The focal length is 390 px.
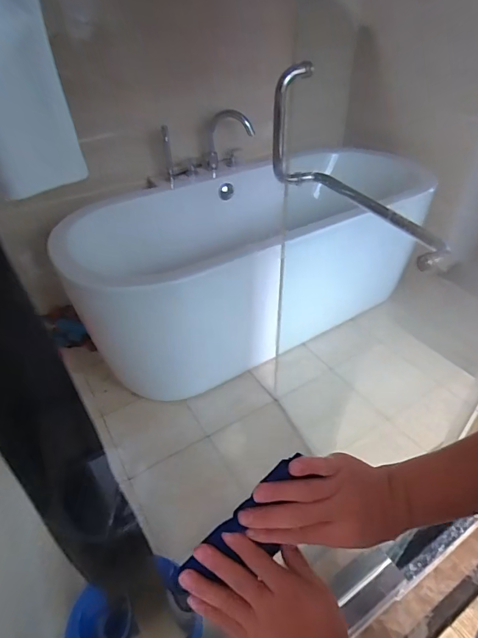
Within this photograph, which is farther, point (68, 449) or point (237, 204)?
point (237, 204)

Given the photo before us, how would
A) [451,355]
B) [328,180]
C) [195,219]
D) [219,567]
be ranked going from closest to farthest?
[219,567] < [328,180] < [451,355] < [195,219]

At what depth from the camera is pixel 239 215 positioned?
6.178 feet

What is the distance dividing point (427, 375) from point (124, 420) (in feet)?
3.86

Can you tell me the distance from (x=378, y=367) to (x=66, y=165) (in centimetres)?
136.2

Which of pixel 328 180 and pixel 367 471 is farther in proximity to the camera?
pixel 328 180

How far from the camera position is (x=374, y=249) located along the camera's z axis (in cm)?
158.4

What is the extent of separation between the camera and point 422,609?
0.98 m

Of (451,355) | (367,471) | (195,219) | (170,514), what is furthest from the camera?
(195,219)

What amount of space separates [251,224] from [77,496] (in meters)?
1.41

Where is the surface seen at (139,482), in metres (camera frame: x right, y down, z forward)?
(-0.312, 0.510, 1.219)

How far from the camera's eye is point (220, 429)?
1391mm

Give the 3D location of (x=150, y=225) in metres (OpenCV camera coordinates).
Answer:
(-0.395, -0.417, 1.734)

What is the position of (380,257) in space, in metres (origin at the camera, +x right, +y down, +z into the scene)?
(0.593, -0.259, 1.633)

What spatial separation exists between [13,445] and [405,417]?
132.1cm

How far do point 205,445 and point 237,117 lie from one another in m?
1.35

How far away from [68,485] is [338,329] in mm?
1177

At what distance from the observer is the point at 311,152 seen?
5.940ft

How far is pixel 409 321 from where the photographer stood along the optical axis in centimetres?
171.8

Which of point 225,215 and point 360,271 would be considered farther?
point 225,215

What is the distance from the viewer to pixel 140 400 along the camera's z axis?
56.62 inches

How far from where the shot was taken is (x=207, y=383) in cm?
146.5

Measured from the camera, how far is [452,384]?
153.2 cm
